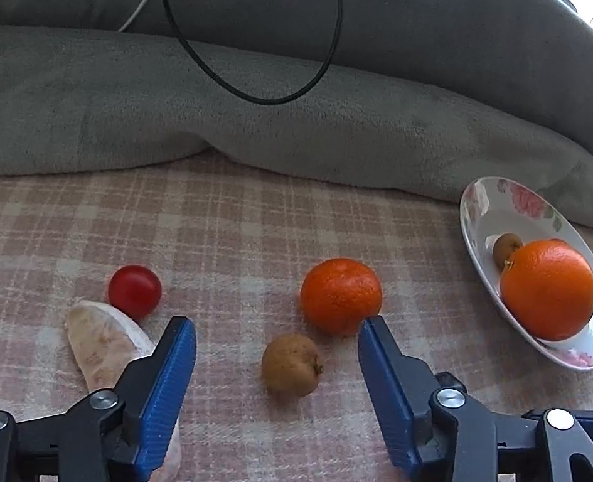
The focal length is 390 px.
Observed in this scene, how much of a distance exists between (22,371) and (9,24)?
22.1cm

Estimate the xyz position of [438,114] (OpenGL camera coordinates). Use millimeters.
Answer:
(109, 95, -268)

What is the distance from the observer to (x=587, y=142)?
353mm

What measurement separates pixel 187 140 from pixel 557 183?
360 mm

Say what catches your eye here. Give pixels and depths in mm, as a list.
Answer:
- small brown fruit (291, 364): 157 mm
- mandarin (341, 296): 179 mm

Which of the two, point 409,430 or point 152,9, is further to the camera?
point 152,9

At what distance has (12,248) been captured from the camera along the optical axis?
164 mm

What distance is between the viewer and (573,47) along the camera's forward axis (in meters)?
0.257

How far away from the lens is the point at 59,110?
189 millimetres

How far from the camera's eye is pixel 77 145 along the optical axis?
198 mm

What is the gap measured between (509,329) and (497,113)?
7.31 inches

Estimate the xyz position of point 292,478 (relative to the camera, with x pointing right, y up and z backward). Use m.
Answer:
(-0.001, -0.104, -0.146)

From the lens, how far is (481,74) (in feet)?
0.906

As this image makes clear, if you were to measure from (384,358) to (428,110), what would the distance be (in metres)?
0.225

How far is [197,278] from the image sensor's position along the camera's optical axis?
0.194 meters

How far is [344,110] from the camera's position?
0.778ft

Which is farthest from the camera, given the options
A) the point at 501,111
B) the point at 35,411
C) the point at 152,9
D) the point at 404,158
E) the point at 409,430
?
the point at 501,111

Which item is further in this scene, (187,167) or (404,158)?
(404,158)
